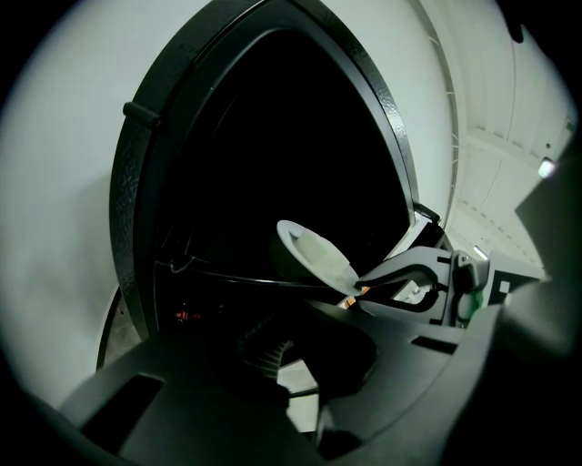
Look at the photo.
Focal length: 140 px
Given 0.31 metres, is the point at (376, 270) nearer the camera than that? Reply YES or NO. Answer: YES
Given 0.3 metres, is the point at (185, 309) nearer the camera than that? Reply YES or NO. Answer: NO
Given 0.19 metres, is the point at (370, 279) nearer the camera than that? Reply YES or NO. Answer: YES
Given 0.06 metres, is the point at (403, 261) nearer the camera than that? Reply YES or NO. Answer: NO
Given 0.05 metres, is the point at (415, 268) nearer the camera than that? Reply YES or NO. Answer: NO
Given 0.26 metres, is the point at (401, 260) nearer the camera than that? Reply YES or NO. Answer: YES
